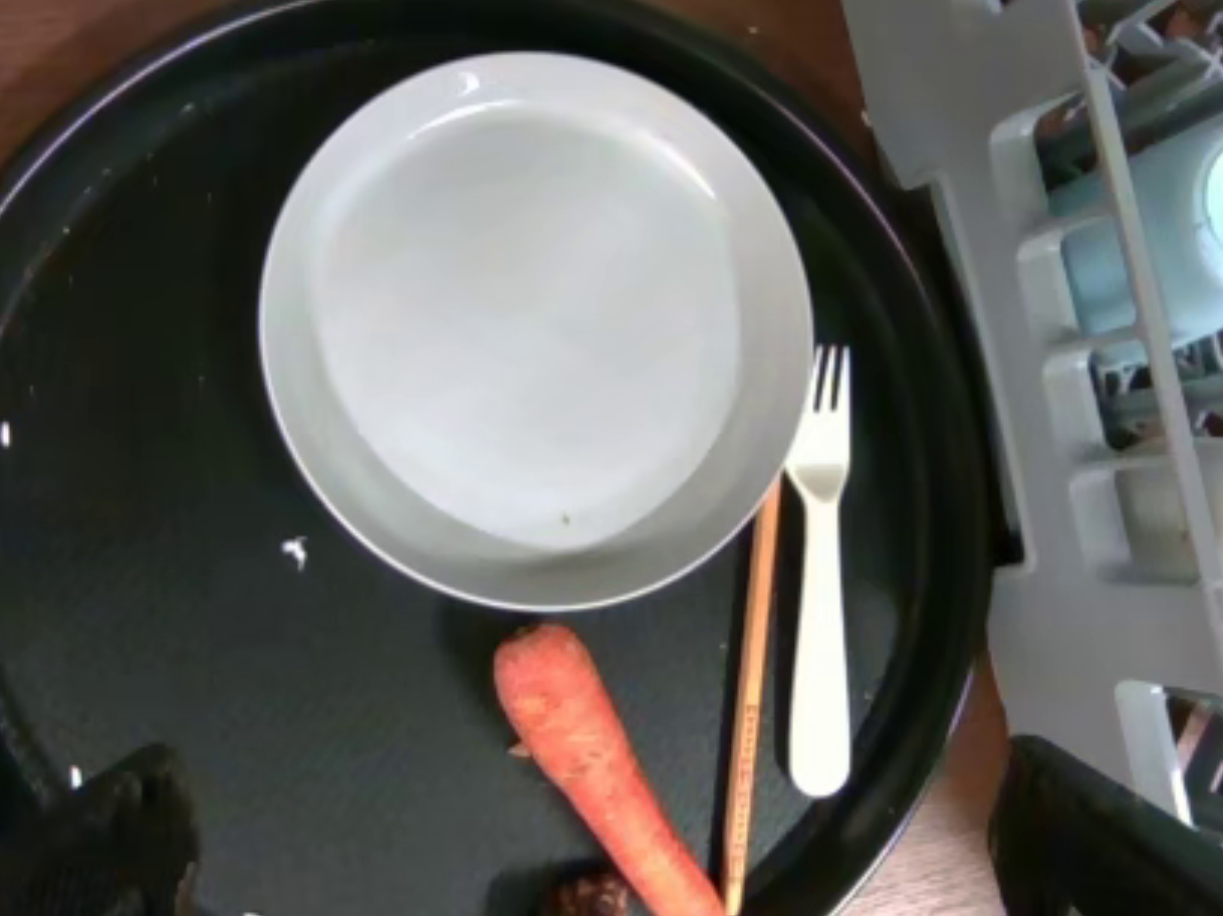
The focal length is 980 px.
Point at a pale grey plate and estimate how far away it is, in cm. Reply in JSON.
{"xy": [534, 311], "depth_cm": 34.5}
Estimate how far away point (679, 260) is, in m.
0.358
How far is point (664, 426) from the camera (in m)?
0.352
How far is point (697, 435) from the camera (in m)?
0.355
